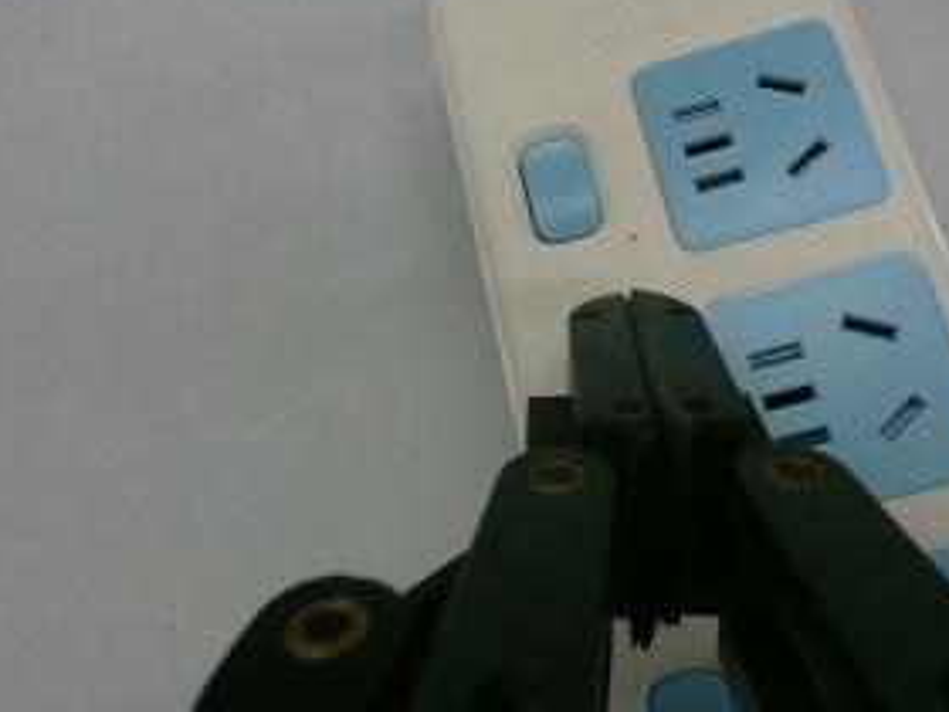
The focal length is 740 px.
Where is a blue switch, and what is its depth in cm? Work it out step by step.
Location: (557, 178)
Edges: (526, 199), (591, 182)
Size in pixels = √((591 - 526)² + (199 - 182)²) = 67 px
Actual size ≈ 1.1 cm
Distance from the camera = focal length · actual size / size in pixels = 740 · 1.1 / 67 = 12.1 cm
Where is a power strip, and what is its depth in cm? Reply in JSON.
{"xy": [686, 161], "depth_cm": 11.8}
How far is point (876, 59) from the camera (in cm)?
14.9
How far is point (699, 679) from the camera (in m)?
0.085
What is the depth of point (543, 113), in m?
0.124
